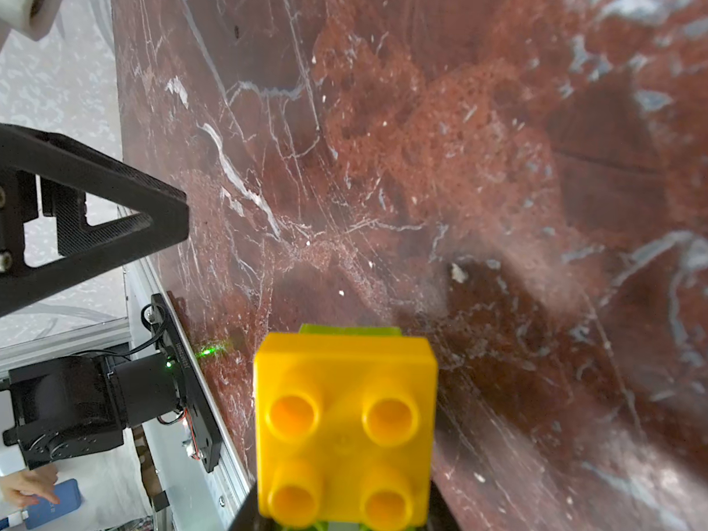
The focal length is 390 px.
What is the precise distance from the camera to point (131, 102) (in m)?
0.415

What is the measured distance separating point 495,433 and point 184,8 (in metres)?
0.294

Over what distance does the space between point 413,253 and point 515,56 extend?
0.206 ft

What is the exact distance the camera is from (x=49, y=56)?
1.498 feet

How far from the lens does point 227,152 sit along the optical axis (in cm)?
24.6

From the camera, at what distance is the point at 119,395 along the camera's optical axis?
38.4cm

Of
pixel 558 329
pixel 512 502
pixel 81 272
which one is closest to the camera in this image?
pixel 558 329

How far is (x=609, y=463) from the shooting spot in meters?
0.100

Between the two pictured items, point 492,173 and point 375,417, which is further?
point 492,173

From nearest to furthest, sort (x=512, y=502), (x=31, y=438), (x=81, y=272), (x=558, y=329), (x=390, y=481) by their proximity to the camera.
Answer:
1. (x=390, y=481)
2. (x=558, y=329)
3. (x=512, y=502)
4. (x=81, y=272)
5. (x=31, y=438)

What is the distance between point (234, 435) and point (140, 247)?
0.233 m

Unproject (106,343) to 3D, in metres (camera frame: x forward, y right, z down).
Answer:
(0.757, -0.489, 0.144)

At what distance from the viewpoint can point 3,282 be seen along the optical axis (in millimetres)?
133

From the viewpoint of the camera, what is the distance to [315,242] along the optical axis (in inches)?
7.31

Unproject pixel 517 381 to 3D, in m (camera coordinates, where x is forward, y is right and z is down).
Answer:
(0.116, 0.047, 0.031)

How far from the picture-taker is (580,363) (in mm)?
101

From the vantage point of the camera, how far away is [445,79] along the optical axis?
0.116 metres

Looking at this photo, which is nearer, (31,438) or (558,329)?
(558,329)

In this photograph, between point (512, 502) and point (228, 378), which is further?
point (228, 378)

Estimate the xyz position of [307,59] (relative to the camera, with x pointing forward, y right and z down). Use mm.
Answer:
(165, -20, -81)

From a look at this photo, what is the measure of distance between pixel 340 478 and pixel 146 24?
0.380 meters

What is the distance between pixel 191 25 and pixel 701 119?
27.3cm

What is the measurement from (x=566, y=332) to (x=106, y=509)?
43.31 inches
